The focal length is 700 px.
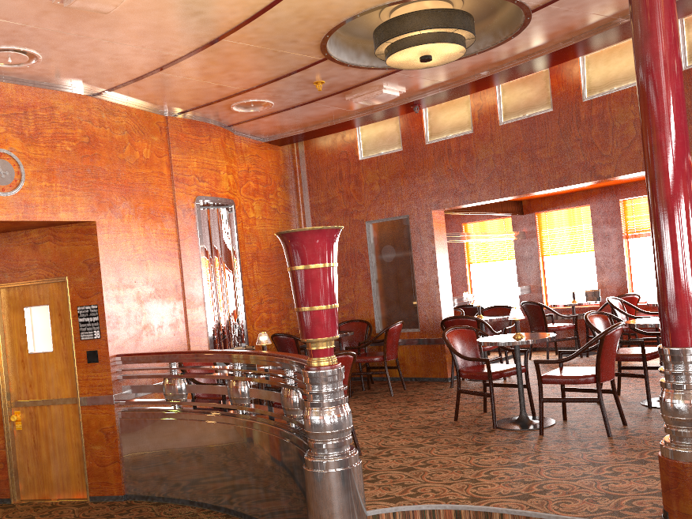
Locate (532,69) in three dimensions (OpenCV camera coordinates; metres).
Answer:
(1.77, -1.81, 6.81)

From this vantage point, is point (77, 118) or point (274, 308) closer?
point (77, 118)

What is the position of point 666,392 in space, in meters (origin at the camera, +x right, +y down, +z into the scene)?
(1.55, 0.64, 3.43)

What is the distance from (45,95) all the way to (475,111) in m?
4.51

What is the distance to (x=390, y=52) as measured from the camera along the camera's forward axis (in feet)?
18.2

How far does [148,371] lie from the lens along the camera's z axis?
6437 mm

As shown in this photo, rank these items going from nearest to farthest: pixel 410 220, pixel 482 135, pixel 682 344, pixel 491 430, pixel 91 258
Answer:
pixel 682 344, pixel 491 430, pixel 91 258, pixel 482 135, pixel 410 220

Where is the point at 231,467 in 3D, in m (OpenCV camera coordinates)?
(-0.88, 1.59, 5.29)

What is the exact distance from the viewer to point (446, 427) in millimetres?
5912

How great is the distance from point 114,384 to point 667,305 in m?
4.51

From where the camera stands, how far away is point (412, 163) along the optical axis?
8557mm

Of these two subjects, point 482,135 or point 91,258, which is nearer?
point 91,258

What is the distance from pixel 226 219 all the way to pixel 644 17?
208 inches

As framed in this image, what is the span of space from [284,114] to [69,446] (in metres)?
4.06

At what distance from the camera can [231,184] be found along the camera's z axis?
790cm

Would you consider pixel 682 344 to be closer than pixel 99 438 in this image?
Yes

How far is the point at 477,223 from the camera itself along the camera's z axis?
9.53 metres

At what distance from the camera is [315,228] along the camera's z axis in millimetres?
3735

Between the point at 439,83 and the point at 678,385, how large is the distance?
14.8 feet

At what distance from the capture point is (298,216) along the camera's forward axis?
9.45 metres

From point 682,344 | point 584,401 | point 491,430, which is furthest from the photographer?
point 491,430

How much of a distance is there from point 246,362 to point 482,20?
3.51 metres

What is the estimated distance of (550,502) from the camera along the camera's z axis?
3.84 m
